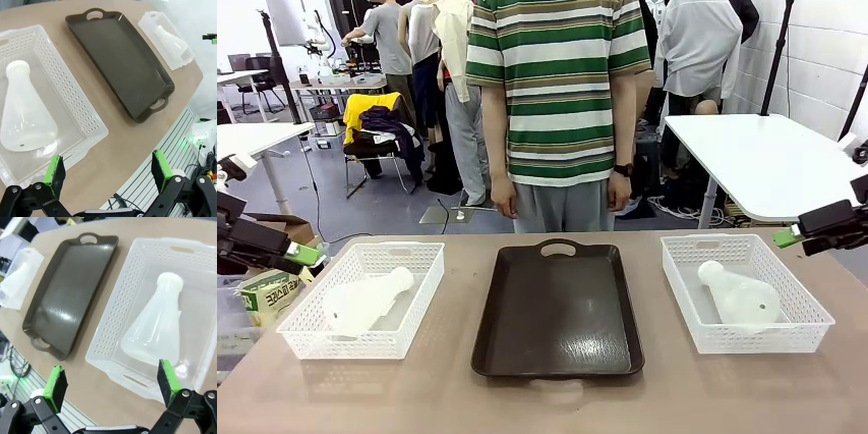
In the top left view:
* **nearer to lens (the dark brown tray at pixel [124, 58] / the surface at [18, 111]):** The surface at [18, 111]
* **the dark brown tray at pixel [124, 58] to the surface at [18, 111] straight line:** 39.5 cm
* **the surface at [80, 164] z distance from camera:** 34.3 cm
